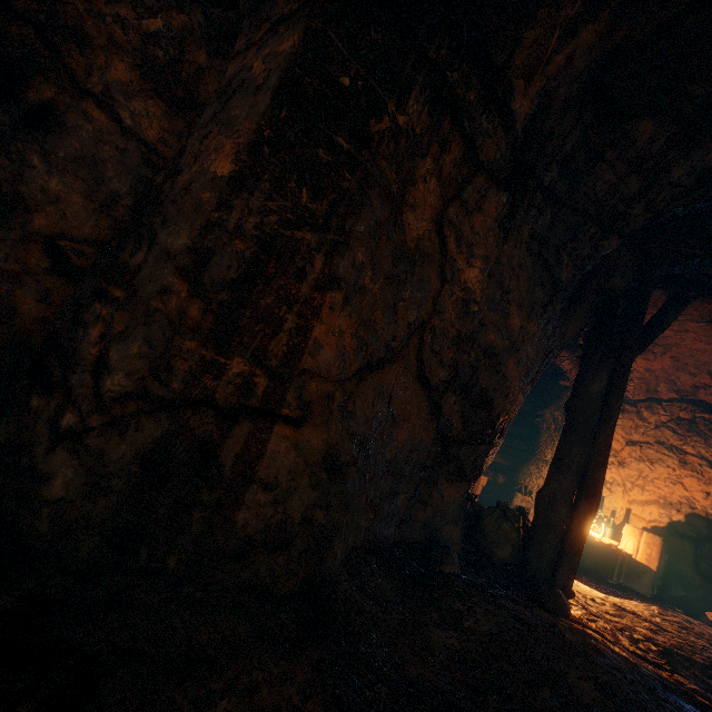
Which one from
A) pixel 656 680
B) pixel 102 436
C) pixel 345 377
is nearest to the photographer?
pixel 102 436

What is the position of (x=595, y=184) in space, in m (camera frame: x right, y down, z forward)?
(2.48, -1.77, 3.68)

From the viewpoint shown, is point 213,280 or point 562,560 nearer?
point 213,280

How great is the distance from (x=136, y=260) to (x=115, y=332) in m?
0.40

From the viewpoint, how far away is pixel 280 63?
193cm

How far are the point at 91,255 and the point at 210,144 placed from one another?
1.25 meters

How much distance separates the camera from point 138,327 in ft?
5.71

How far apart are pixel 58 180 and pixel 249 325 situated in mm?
1877

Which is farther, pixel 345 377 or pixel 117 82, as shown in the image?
pixel 117 82

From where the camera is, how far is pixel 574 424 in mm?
4312

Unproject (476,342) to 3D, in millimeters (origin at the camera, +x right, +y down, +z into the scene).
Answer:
(1154, -133, 3404)

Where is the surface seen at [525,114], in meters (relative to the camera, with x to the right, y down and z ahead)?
(1.41, -2.00, 2.95)

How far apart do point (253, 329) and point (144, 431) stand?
2.35 ft

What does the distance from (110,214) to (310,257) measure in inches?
68.8

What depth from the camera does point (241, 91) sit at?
208 cm

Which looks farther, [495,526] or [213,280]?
[495,526]

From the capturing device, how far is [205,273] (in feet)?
5.93

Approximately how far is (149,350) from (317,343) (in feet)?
2.75

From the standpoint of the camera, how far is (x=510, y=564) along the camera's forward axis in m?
4.23

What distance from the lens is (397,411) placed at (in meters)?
3.03

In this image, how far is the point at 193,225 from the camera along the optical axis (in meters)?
1.79

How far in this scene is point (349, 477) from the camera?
7.24 ft

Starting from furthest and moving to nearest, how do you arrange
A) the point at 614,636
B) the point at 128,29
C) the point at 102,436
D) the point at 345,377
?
the point at 614,636
the point at 128,29
the point at 345,377
the point at 102,436
